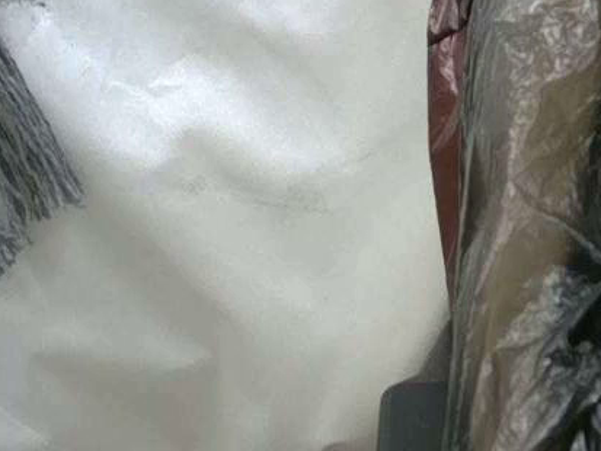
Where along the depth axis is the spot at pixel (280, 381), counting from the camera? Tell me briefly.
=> Along the camera's viewing axis, the spot at pixel (280, 381) is 319 mm out.
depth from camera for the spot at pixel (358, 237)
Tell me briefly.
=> The z-distance from the camera to the spot at pixel (358, 237) is 299 mm.
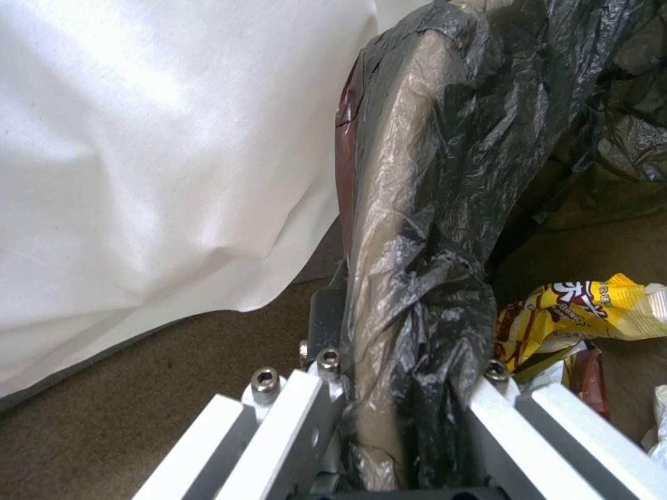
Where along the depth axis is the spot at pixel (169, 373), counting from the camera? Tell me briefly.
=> Along the camera's viewing axis, the spot at pixel (169, 373) is 473 mm out.
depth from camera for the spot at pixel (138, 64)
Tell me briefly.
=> The z-distance from the camera to the spot at pixel (138, 64) is 125 mm.
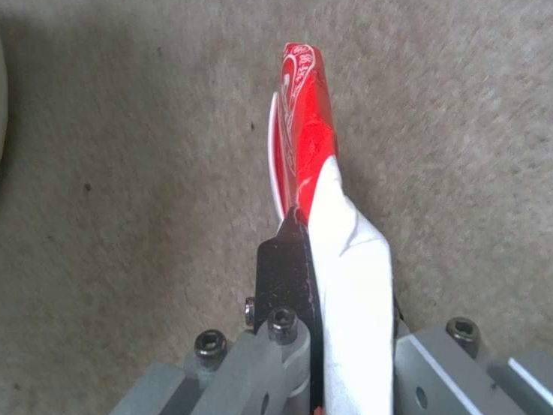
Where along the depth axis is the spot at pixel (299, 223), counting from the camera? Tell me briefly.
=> Along the camera's viewing axis, the spot at pixel (299, 223) is 119 mm out.
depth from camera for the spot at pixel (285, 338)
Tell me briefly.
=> The z-distance from the camera to the spot at pixel (285, 338) is 86 mm.
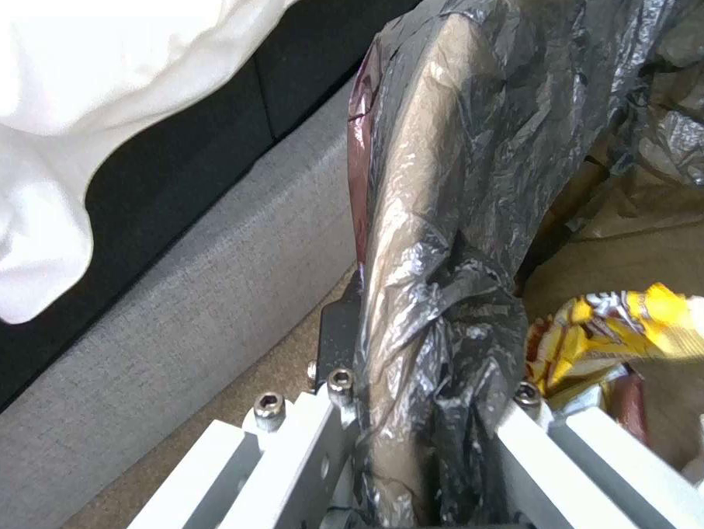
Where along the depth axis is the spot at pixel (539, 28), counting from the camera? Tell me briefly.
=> Along the camera's viewing axis, the spot at pixel (539, 28) is 103 mm out.
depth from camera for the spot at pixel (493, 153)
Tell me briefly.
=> The z-distance from the camera to the spot at pixel (493, 153) is 106 mm.
